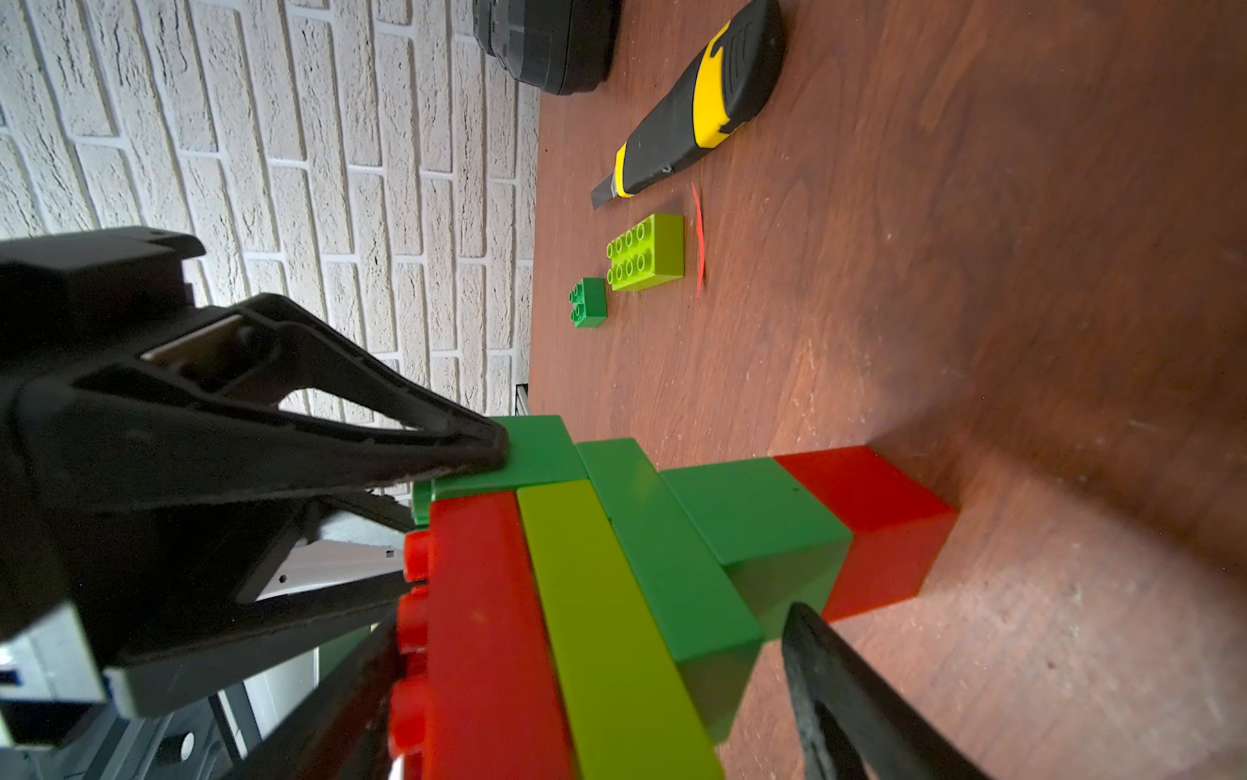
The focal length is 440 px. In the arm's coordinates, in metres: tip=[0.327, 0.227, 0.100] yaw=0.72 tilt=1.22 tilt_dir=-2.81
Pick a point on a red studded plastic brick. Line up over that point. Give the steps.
Red studded plastic brick: at (898, 518)
Spot straight below the gripper: (900, 554)
Gap right in the picture: about 0.011 m
Gap up in the picture: about 0.017 m
Picture right, in the arm's axes = (cos(yaw), sin(yaw)) = (cos(0.72), sin(0.72)) = (0.752, 0.659)
Picture up, in the arm's axes = (-sin(yaw), cos(yaw)) = (-0.659, 0.752)
Move = gap right * picture right + gap up * picture up = 0.011 * (0.752, 0.659) + 0.017 * (-0.659, 0.752) = (-0.003, 0.020) m
Target = tip + move = (0.327, 0.227) + (-0.003, 0.020) = (0.324, 0.247) m
Length of the move = sqrt((-0.003)^2 + 0.020^2) = 0.02022 m
Lined up to begin with (within 0.02 m)? 0.02022 >= 0.02, so no
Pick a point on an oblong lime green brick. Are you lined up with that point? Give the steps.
Oblong lime green brick: at (638, 735)
Spot straight below the gripper: (900, 554)
Gap right in the picture: about 0.033 m (measured parallel to the ground, though from here the point appears left of the landing spot)
Gap up in the picture: about 0.009 m (measured parallel to the ground, though from here the point appears below the landing spot)
Picture right, in the arm's axes = (cos(yaw), sin(yaw)) = (cos(0.72), sin(0.72)) = (0.752, 0.659)
Picture up, in the arm's axes = (-sin(yaw), cos(yaw)) = (-0.659, 0.752)
Move = gap right * picture right + gap up * picture up = 0.033 * (0.752, 0.659) + 0.009 * (-0.659, 0.752) = (0.019, 0.029) m
Target = tip + move = (0.327, 0.227) + (0.019, 0.029) = (0.346, 0.256) m
Length of the move = sqrt(0.019^2 + 0.029^2) = 0.035 m
Lined up (within 0.02 m)? 0.035 >= 0.02, so no
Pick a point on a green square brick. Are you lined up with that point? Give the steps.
Green square brick: at (777, 540)
Spot straight below the gripper: (900, 554)
Gap right in the picture: about 0.010 m (measured parallel to the ground, though from here the point appears left of the landing spot)
Gap up in the picture: about 0.017 m
Picture right, in the arm's axes = (cos(yaw), sin(yaw)) = (cos(0.72), sin(0.72)) = (0.752, 0.659)
Picture up, in the arm's axes = (-sin(yaw), cos(yaw)) = (-0.659, 0.752)
Move = gap right * picture right + gap up * picture up = 0.010 * (0.752, 0.659) + 0.017 * (-0.659, 0.752) = (-0.004, 0.019) m
Target = tip + move = (0.327, 0.227) + (-0.004, 0.019) = (0.323, 0.246) m
Length of the move = sqrt((-0.004)^2 + 0.019^2) = 0.019 m
Lined up (within 0.02 m)? 0.019 < 0.02, so yes
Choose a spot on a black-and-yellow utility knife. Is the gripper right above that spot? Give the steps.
Black-and-yellow utility knife: at (721, 93)
Spot straight below the gripper: (900, 554)
Gap right in the picture: about -0.073 m
Gap up in the picture: about 0.150 m
Picture right, in the arm's axes = (cos(yaw), sin(yaw)) = (cos(0.72), sin(0.72)) = (0.752, 0.659)
Picture up, in the arm's axes = (-sin(yaw), cos(yaw)) = (-0.659, 0.752)
Move = gap right * picture right + gap up * picture up = -0.073 * (0.752, 0.659) + 0.150 * (-0.659, 0.752) = (-0.154, 0.065) m
Target = tip + move = (0.327, 0.227) + (-0.154, 0.065) = (0.173, 0.292) m
Length of the move = sqrt((-0.154)^2 + 0.065^2) = 0.167 m
Lined up (within 0.02 m)? 0.167 >= 0.02, so no
